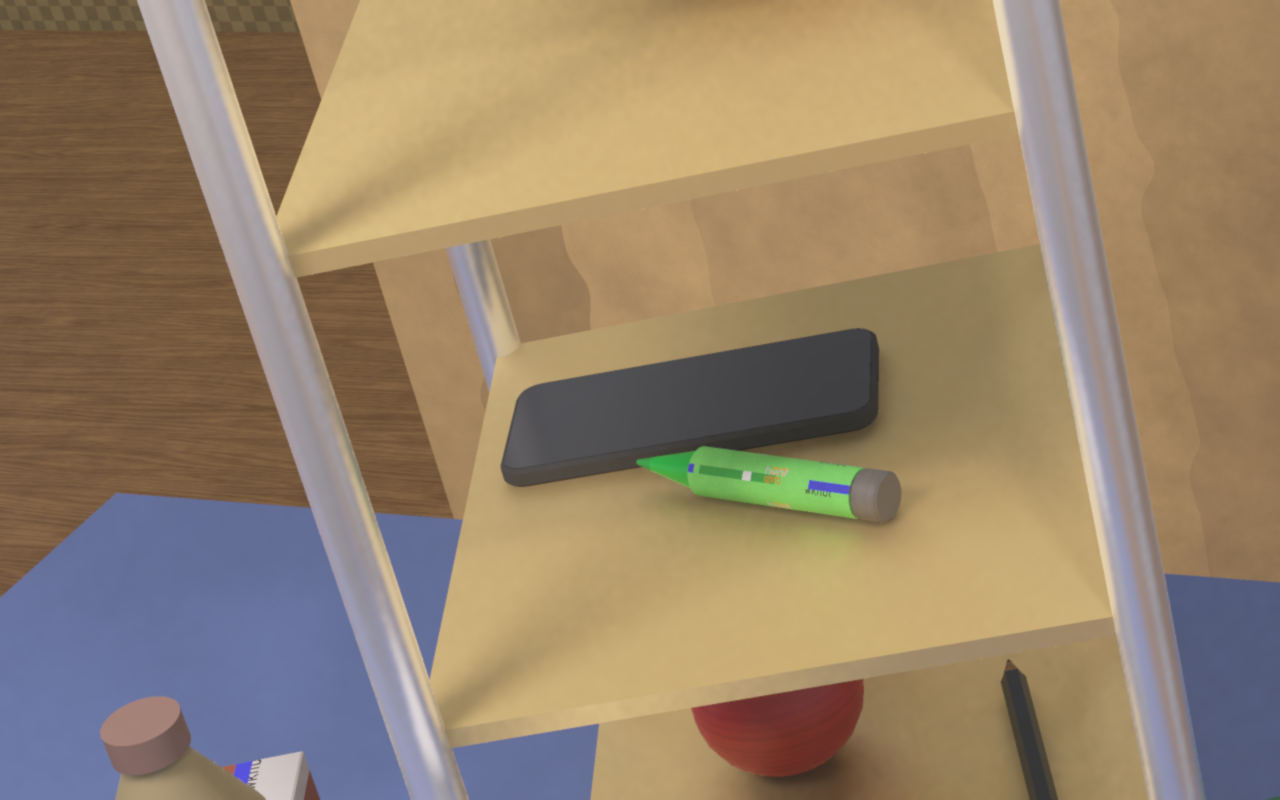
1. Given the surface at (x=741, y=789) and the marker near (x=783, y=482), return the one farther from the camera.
surface at (x=741, y=789)
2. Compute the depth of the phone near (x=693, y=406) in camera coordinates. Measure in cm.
110.2
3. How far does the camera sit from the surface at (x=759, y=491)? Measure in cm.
103.0
